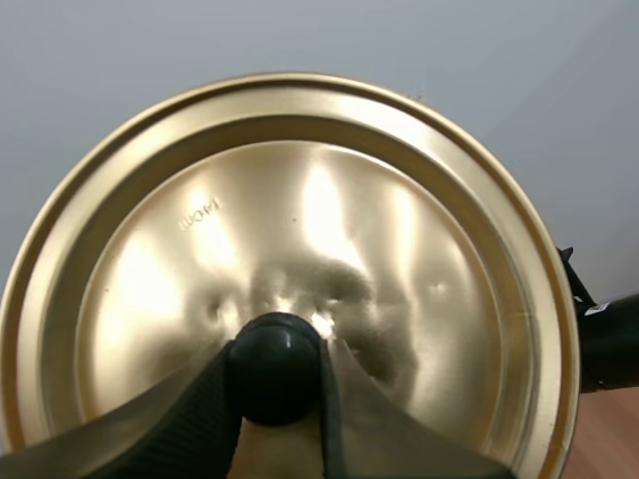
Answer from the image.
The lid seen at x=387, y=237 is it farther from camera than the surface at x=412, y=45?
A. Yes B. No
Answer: B. No
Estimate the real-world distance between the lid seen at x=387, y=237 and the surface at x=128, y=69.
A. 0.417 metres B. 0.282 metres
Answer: B. 0.282 metres
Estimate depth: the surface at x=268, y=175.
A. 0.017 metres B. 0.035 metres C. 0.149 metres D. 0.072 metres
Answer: C. 0.149 metres
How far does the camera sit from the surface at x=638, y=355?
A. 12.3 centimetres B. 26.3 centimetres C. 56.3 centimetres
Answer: B. 26.3 centimetres
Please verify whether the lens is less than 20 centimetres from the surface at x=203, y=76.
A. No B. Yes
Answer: A. No
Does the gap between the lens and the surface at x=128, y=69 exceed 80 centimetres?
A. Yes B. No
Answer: B. No
